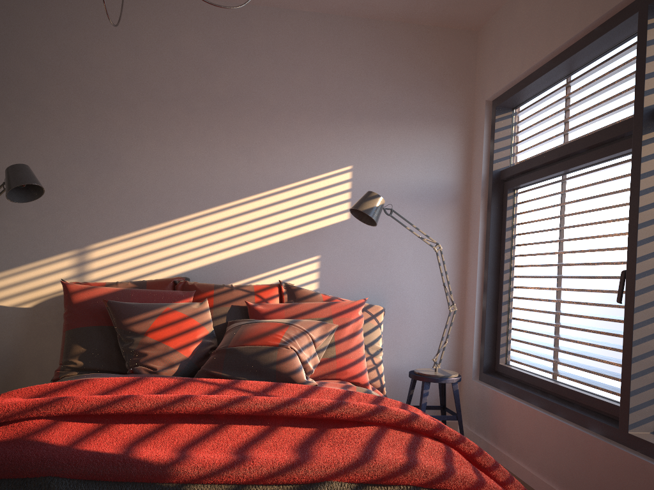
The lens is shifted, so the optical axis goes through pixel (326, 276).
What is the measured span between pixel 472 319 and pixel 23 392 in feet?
9.25

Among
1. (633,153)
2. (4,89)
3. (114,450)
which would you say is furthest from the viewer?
(4,89)

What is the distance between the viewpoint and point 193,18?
382 cm

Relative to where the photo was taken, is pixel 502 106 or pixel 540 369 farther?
pixel 502 106

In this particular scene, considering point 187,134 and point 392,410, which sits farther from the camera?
point 187,134

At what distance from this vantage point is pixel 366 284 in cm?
399

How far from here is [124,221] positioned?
375cm

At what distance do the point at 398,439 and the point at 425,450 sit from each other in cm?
10

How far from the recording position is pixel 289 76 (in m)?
3.91

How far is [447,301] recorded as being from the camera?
367cm

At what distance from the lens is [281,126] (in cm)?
390

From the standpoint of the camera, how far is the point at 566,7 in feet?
9.65

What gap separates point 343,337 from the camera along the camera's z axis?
323 centimetres

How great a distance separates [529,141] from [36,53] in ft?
10.6

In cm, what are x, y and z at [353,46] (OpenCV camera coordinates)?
(19, -162, 397)

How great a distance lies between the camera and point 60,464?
1599 millimetres

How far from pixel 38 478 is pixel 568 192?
2.86 metres

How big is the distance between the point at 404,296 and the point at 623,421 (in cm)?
182

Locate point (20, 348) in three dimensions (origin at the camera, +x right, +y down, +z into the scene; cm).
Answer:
(-199, 47, 366)

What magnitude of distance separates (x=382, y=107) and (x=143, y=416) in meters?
2.86

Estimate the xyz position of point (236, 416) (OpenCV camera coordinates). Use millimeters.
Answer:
(-315, 490, 1973)

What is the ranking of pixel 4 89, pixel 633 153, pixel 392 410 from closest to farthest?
pixel 392 410, pixel 633 153, pixel 4 89

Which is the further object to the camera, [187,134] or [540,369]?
[187,134]
